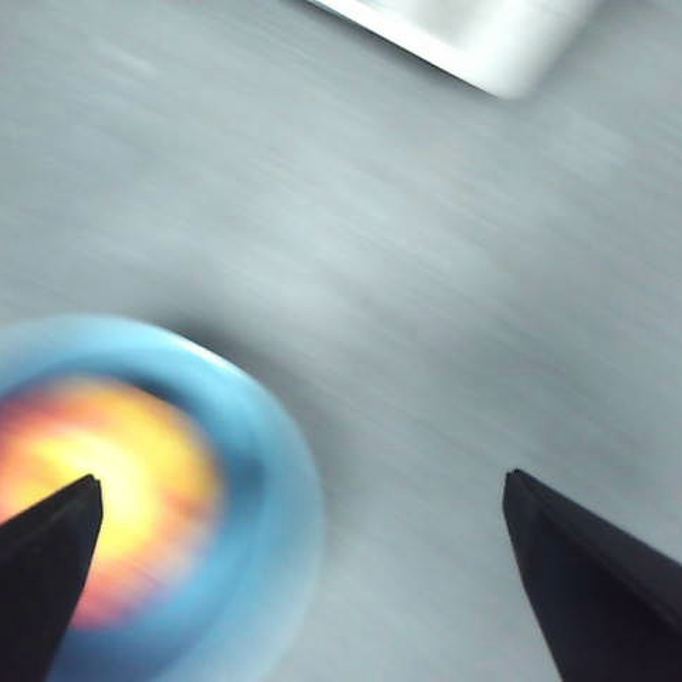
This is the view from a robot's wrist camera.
**How far is it from the fingertips to the apple at pixel (x=134, y=490) (millimeters)? Use a full sentence.**
The apple at pixel (x=134, y=490) lies roughly 81 millimetres from the fingertips.

